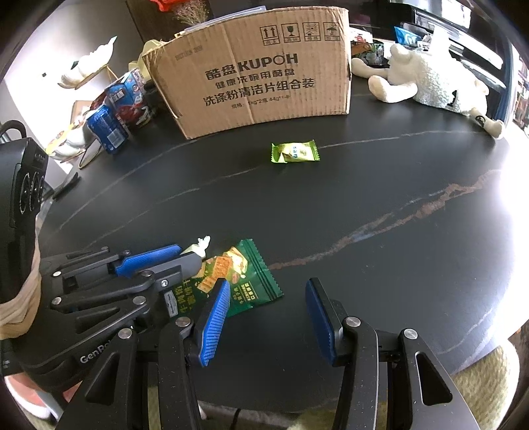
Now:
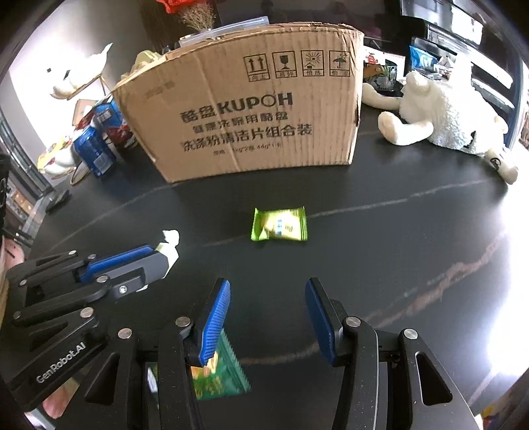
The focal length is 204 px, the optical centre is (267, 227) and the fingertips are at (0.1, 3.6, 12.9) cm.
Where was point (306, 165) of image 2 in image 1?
[310, 115]
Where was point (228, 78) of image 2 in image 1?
[247, 43]
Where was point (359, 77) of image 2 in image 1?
[348, 41]
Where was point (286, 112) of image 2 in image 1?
[293, 69]
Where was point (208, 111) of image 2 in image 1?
[230, 69]
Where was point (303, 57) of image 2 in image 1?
[304, 27]
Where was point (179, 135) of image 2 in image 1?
[203, 91]
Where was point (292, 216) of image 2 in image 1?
[304, 146]
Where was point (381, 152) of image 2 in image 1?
[373, 108]
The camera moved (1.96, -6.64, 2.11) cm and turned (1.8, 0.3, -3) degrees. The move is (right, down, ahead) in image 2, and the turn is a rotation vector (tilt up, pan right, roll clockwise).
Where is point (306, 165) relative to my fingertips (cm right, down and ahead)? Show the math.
In image 1: (310, 115)
Lens distortion: too large to triangulate
Depth ≈ 21.8 cm
Right of the camera ≈ 4.3 cm
Down from the camera ≈ -6.9 cm
Offset = (right, down, depth) - fingertips = (4.3, -6.9, 21.8) - (0.1, 3.6, 12.9) = (4.2, -10.5, 8.9) cm
If I closed now, would that point be between the fingertips? no
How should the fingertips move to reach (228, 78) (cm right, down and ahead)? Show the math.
In image 1: (247, 43)
Lens distortion: too large to triangulate
Depth ≈ 12.9 cm
Right of the camera ≈ -3.1 cm
Down from the camera ≈ -11.9 cm
Offset = (right, down, depth) - fingertips = (-3.1, -11.9, 12.9) - (0.1, 3.6, 12.9) = (-3.2, -15.5, 0.0) cm
If I closed now, would that point be between the fingertips? no
